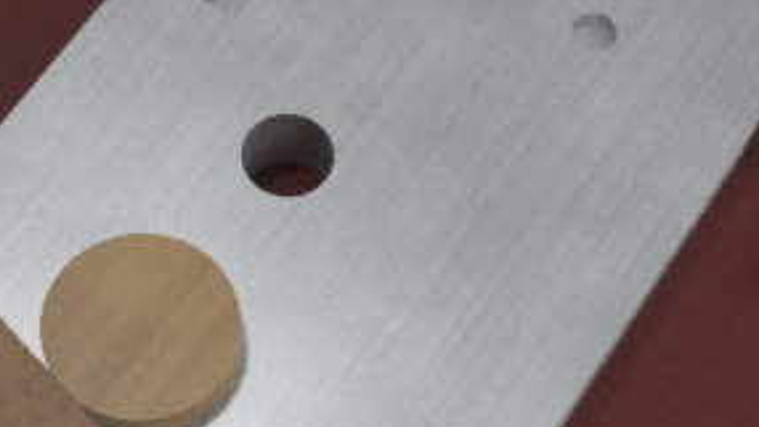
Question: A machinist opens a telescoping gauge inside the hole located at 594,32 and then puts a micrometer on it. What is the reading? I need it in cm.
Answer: 0.9

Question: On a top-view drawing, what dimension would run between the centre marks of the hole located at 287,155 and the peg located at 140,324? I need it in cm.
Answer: 4.6

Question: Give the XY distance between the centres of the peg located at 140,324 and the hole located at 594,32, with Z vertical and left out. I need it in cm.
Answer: 10.7

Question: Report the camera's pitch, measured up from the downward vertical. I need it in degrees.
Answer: 26

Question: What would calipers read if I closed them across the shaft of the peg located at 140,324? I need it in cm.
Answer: 3.5

